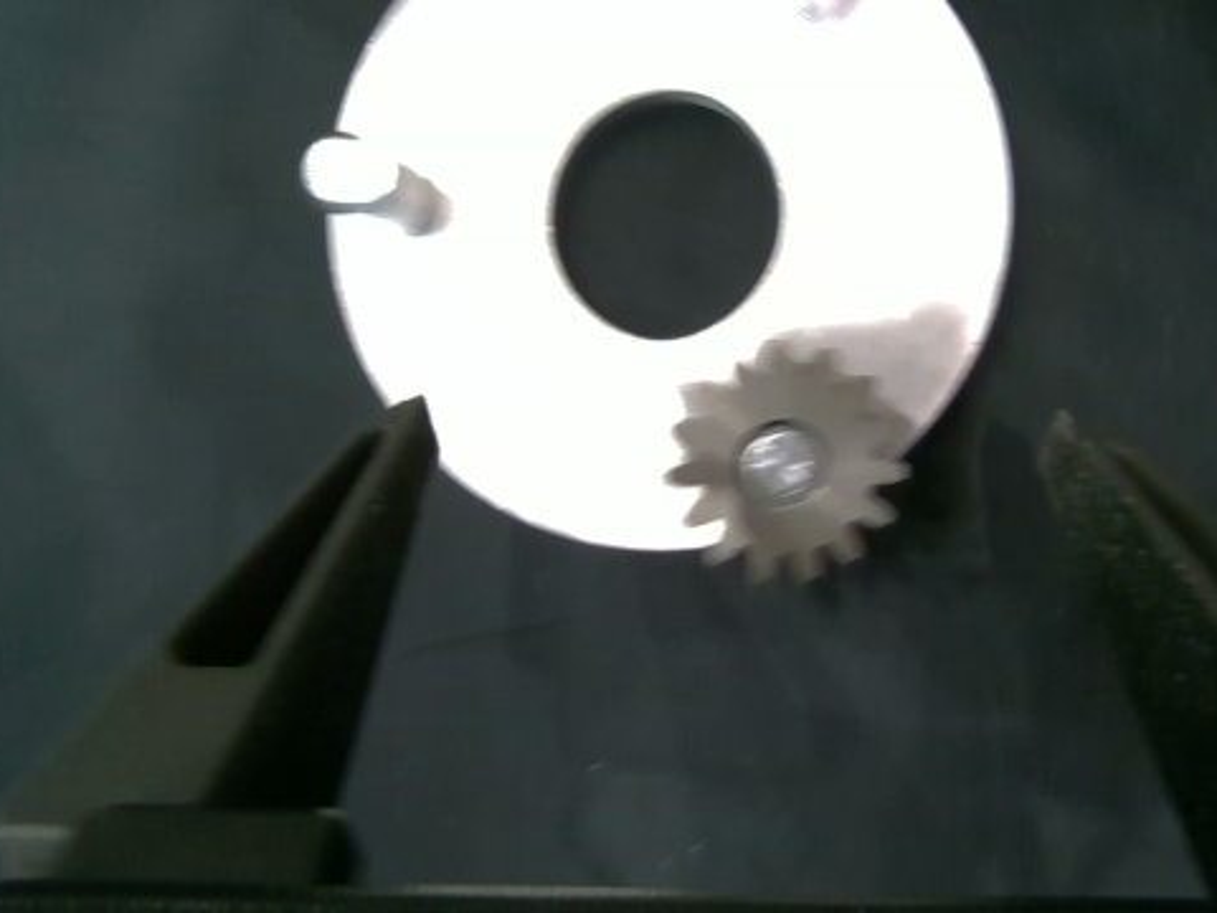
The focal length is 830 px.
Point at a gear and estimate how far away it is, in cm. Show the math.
Location: (792, 440)
Endpoints: (685, 520), (890, 409)
Span in pixels = sqrt((890 - 685)**2 + (520 - 409)**2) = 233 px
True span ~ 3.9 cm
Distance = focal length * true span / span in pixels = 830 * 3.9 / 233 = 13.9 cm
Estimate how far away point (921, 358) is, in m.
0.164
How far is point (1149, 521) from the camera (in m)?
0.099
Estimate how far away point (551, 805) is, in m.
0.189
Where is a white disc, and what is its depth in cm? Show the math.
Location: (488, 77)
Endpoints: (335, 275), (1000, 275)
Span in pixels = 1000 - 335 = 665 px
True span ~ 13.7 cm
Distance = focal length * true span / span in pixels = 830 * 13.7 / 665 = 17.1 cm
